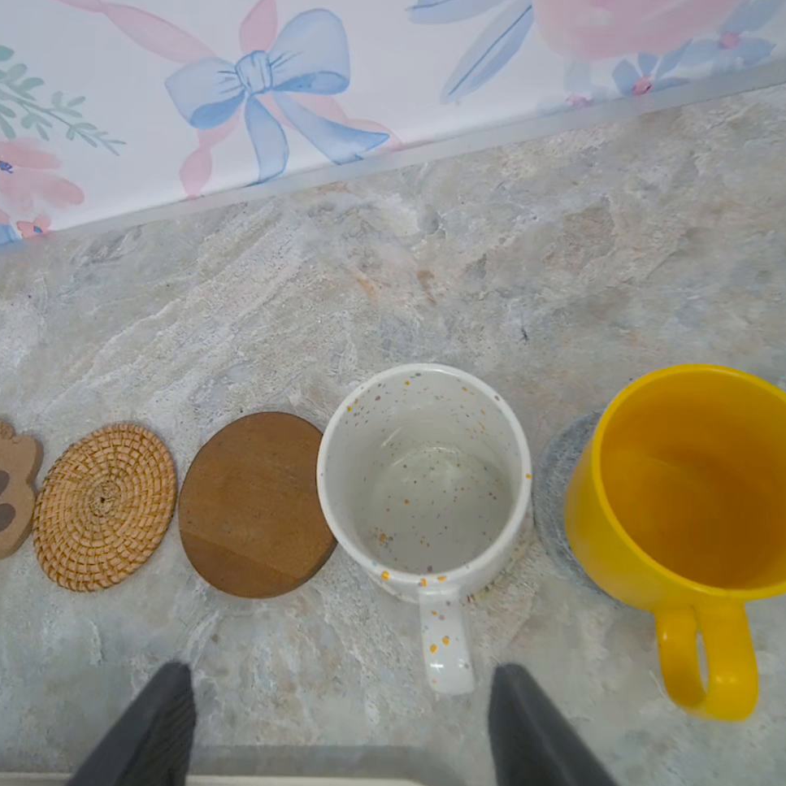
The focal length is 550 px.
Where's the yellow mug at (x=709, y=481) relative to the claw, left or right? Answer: Right.
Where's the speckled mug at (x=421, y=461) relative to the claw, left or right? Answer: Right.
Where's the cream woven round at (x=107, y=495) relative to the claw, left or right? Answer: Left.
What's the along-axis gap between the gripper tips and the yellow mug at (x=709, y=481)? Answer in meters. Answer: 0.160 meters.
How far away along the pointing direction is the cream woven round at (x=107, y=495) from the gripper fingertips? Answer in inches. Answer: 9.6 inches.
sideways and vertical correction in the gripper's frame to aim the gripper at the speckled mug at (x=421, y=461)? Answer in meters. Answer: 0.051 meters to the right and 0.095 meters down.
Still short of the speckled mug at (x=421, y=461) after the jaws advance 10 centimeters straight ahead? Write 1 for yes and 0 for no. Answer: 1
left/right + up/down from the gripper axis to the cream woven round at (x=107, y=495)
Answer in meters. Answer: 0.154 meters to the left and 0.146 meters down.
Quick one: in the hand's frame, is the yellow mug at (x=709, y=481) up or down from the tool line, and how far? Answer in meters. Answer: 0.078 meters down.
